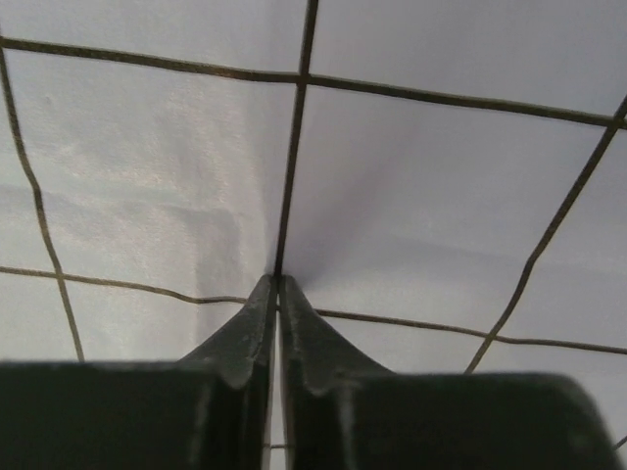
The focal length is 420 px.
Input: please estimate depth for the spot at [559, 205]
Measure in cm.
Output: The depth of the spot at [559, 205] is 13.2cm.
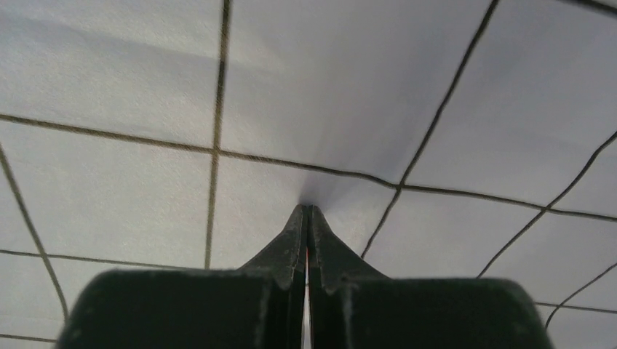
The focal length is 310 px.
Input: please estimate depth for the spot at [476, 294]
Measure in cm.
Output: The depth of the spot at [476, 294] is 3.1cm.
